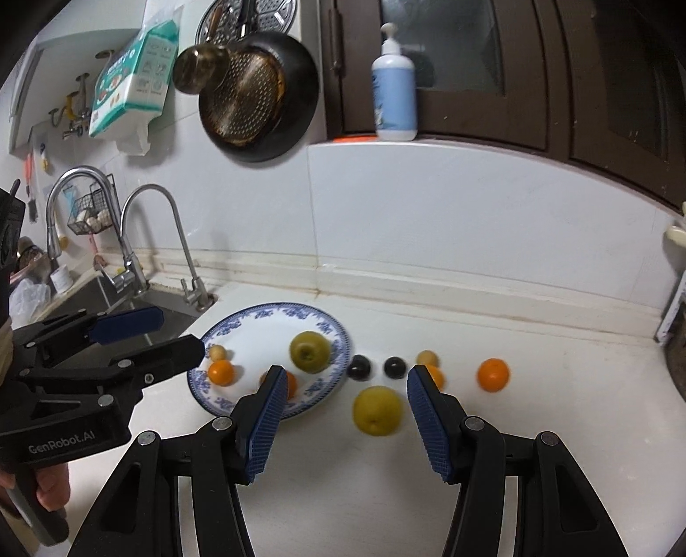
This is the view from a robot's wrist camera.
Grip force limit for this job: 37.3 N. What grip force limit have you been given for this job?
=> The grip force limit for this job is 37.3 N.
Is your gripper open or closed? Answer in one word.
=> Open
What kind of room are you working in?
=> A kitchen
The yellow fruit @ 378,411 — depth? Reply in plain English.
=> The scene depth at the yellow fruit @ 378,411 is 22.2 cm.
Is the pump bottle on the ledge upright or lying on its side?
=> The pump bottle is standing upright.
